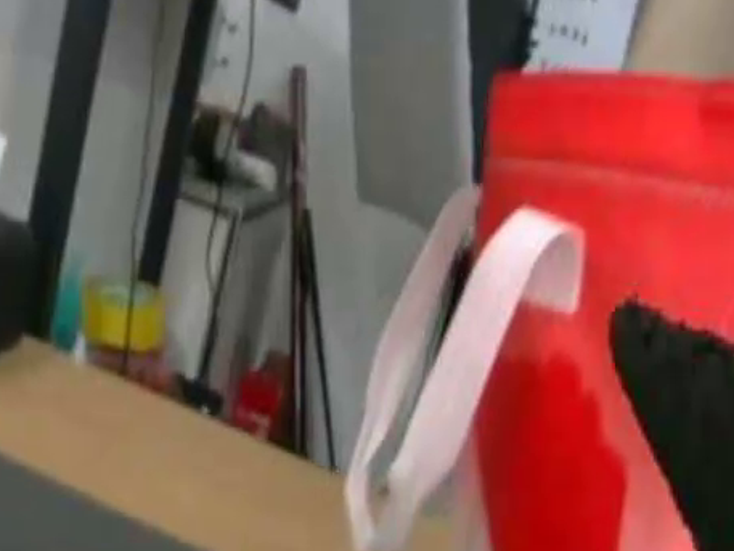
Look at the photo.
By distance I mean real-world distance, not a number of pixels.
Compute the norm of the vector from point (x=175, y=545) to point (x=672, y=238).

38.7 cm

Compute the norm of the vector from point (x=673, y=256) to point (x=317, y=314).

247.8 cm

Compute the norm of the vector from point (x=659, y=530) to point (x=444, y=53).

144.6 cm

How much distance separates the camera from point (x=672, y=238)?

22.4 cm

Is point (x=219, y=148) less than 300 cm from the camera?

yes

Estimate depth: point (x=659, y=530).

22.1 cm

